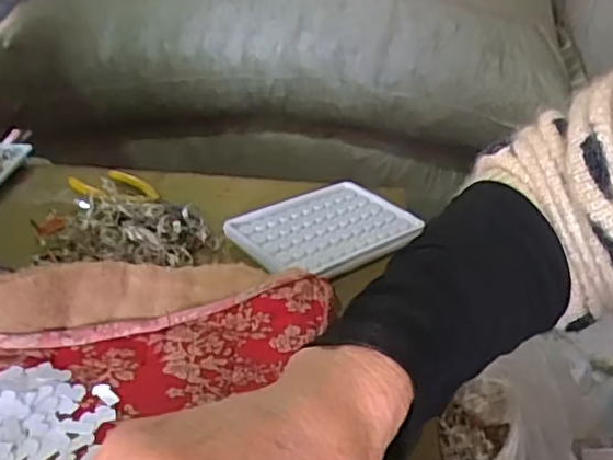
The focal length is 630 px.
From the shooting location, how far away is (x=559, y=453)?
728 millimetres

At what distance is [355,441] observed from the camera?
200 millimetres

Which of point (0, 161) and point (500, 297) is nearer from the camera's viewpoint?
point (500, 297)

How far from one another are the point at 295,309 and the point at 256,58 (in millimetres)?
740

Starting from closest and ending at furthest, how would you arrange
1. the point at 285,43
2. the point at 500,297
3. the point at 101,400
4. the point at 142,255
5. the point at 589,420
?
the point at 500,297 < the point at 101,400 < the point at 142,255 < the point at 285,43 < the point at 589,420

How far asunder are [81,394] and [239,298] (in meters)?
0.10

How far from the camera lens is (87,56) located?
99.9 centimetres

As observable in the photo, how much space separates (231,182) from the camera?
0.56 meters

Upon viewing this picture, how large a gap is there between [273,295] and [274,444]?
0.21 meters

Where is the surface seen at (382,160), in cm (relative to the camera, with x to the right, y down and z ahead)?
(16.3, -14.9, 135.3)

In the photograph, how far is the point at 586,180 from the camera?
0.955 feet

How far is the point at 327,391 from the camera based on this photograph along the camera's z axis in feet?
0.69

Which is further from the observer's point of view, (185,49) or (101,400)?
(185,49)

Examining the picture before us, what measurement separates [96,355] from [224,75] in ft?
2.54

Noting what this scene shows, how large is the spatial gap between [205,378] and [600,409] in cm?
108.5

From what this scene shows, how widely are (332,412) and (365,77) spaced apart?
1.06m

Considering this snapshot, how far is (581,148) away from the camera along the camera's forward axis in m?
0.29

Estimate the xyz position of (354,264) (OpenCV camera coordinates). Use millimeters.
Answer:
(35, 25, 462)

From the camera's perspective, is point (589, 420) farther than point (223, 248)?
Yes

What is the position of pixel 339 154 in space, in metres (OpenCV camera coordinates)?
(0.070, -0.157, 1.325)

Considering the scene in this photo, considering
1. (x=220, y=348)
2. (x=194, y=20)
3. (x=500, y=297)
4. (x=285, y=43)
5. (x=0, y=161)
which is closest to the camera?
(x=500, y=297)

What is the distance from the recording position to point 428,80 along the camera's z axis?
1.20m

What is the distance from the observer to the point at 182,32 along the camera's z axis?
970 millimetres
